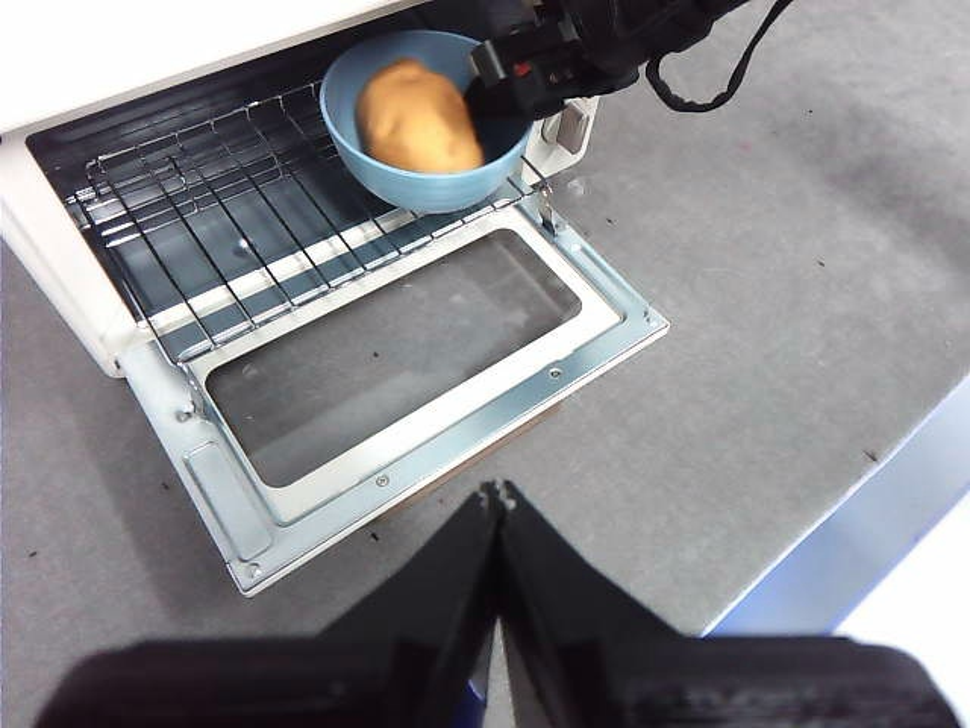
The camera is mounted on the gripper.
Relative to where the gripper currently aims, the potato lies 45 millimetres to the left and 66 millimetres up.
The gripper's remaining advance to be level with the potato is 305 millimetres.
